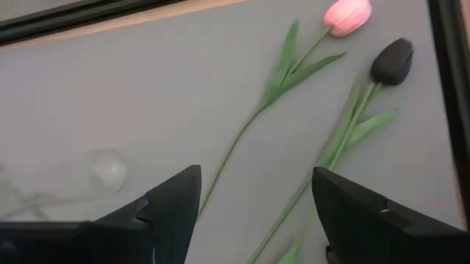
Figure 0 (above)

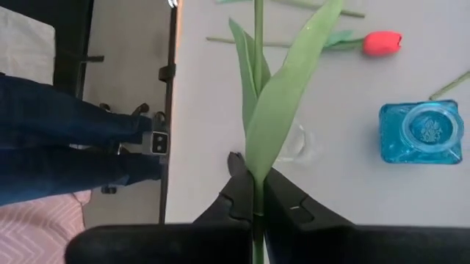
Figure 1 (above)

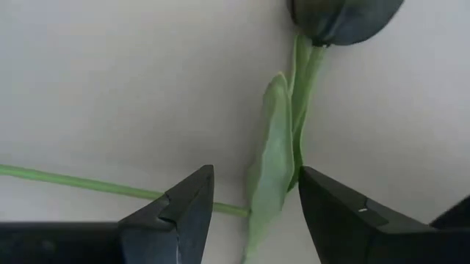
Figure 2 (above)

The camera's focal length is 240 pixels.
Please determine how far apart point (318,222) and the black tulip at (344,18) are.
7.0cm
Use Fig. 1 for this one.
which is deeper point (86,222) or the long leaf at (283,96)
point (86,222)
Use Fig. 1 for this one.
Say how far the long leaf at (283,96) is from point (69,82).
233.9cm
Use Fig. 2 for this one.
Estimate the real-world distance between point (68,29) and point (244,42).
6.9cm
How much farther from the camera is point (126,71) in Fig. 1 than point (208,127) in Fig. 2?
171.9cm
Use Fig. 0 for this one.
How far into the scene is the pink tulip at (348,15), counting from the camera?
25.0cm
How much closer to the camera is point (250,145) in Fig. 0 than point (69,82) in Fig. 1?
164.9cm
